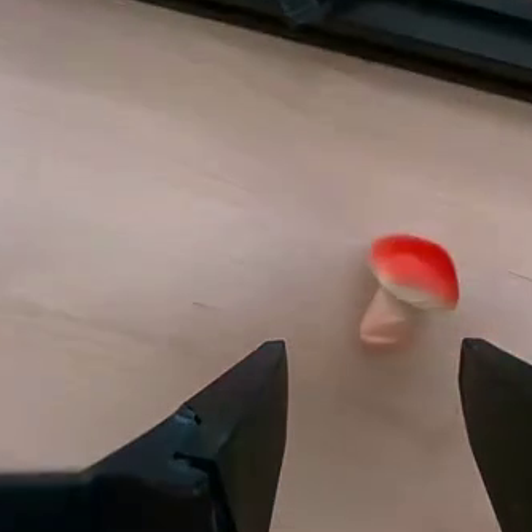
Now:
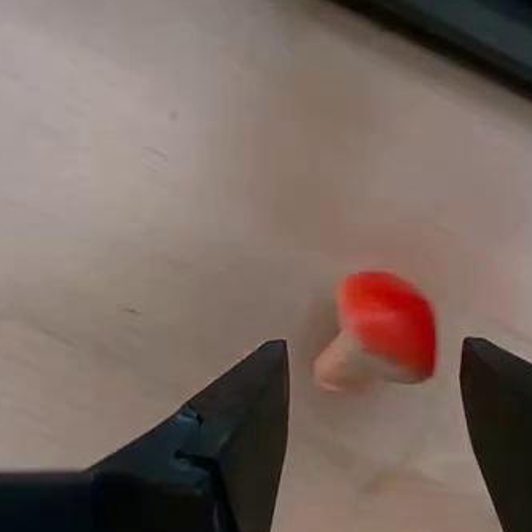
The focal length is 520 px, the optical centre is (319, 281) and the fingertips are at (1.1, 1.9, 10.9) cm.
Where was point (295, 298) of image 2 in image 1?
[339, 267]
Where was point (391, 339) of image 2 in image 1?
[419, 282]
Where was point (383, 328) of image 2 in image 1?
[411, 275]
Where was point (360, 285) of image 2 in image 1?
[390, 241]
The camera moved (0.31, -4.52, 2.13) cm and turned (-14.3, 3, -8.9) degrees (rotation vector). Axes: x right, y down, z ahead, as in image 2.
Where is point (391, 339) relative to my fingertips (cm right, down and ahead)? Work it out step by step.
In image 1: (419, 282)
Lens distortion: small
With the camera's turn undone = (419, 282) rotated by (14.3, -3, 8.9) degrees = (402, 165)
Parallax in y = 165 - 339 = -174 px
Pixels from centre = 165 - 281 = -116 px
Depth = (focal length * move down - pixels from centre * move ahead) / parallax = (520 * (-4.52) - (-116) * 2.13) / (-174) = (-2350.4 - (-247.08)) / (-174) = -2103.32 / (-174) = 12.1 cm
Right of the camera = (x - centre x) * depth / focal length = (391 - 319) * 12.1 / 520 = 1.7 cm
Down from the camera = (y - centre y) * depth / focal length = (339 - 281) * 12.1 / 520 = 1.3 cm
Offset = (right, down, depth) - fingertips = (1.7, 1.3, 12.1) - (1.1, 1.9, 10.9) = (0.6, -0.6, 1.2) cm
Would closing now pinch that exact spot? maybe
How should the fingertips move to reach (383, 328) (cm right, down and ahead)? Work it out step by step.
In image 1: (411, 275)
Lens distortion: small
With the camera's turn undone = (411, 275) rotated by (14.3, -3, 8.9) degrees = (396, 156)
Parallax in y = 156 - 328 = -172 px
Pixels from centre = 156 - 281 = -125 px
Depth = (focal length * move down - pixels from centre * move ahead) / parallax = (520 * (-4.52) - (-125) * 2.13) / (-172) = (-2350.4 - (-266.25)) / (-172) = -2084.15 / (-172) = 12.1 cm
Right of the camera = (x - centre x) * depth / focal length = (383 - 319) * 12.1 / 520 = 1.5 cm
Down from the camera = (y - centre y) * depth / focal length = (328 - 281) * 12.1 / 520 = 1.1 cm
Offset = (right, down, depth) - fingertips = (1.5, 1.1, 12.1) - (1.1, 1.9, 10.9) = (0.4, -0.8, 1.2) cm
Would closing now pinch that exact spot? maybe
